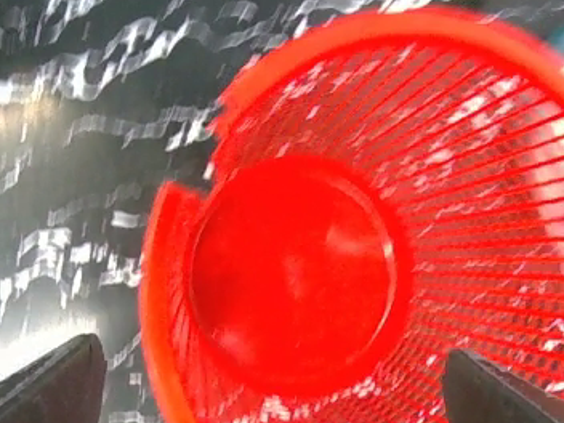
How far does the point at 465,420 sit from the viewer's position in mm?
129

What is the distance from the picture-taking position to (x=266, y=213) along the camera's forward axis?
48.9 centimetres

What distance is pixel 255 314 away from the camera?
48.1 centimetres

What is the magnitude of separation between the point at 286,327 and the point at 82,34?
264 millimetres

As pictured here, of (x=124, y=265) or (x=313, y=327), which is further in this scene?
(x=313, y=327)

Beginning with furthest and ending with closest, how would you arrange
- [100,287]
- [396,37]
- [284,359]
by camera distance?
[284,359]
[100,287]
[396,37]

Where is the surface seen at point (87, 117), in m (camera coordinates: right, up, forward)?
(-0.141, 0.067, 0.461)

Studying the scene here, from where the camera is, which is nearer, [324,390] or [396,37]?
[396,37]

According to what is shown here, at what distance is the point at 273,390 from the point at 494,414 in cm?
38.6

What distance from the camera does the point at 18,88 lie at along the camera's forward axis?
45.1 cm

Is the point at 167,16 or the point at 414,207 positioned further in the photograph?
the point at 414,207

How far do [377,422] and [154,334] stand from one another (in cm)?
30.9

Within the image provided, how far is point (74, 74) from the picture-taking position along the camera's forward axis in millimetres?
461

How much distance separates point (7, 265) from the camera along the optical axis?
43.9 centimetres

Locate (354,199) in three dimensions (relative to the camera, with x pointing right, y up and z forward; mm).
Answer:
(58, 9, 508)

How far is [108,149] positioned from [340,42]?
241 mm

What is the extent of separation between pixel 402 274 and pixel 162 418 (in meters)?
0.222

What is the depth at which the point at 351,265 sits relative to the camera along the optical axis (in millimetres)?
504

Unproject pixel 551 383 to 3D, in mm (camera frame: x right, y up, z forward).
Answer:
(156, -99, 354)

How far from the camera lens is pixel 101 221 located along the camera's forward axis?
0.458 m

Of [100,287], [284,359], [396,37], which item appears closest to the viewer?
[396,37]

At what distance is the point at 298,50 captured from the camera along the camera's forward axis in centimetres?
27.1

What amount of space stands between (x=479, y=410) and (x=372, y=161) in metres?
0.397
